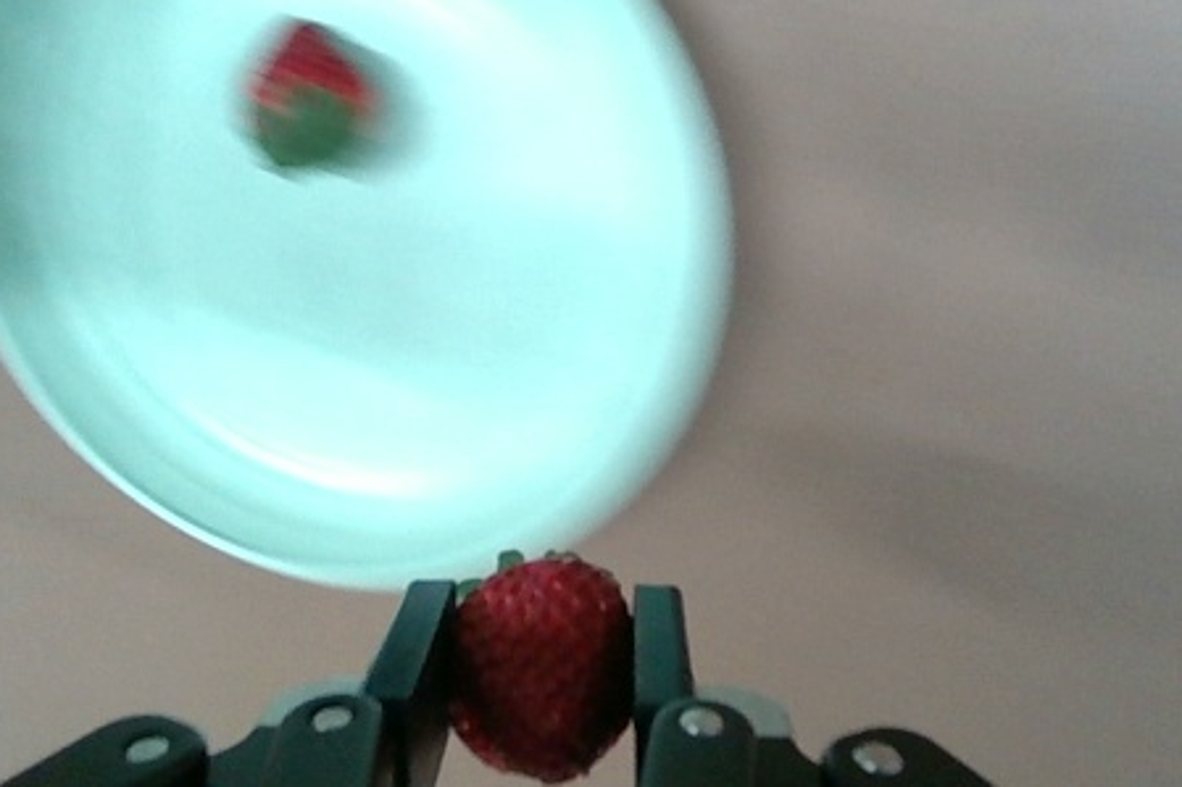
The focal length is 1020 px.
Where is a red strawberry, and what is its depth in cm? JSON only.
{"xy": [540, 677], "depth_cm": 14.0}
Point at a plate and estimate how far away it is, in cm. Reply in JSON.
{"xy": [396, 364], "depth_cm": 27.3}
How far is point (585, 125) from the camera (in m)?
0.242
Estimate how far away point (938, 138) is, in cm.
23.5
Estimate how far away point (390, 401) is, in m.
0.277
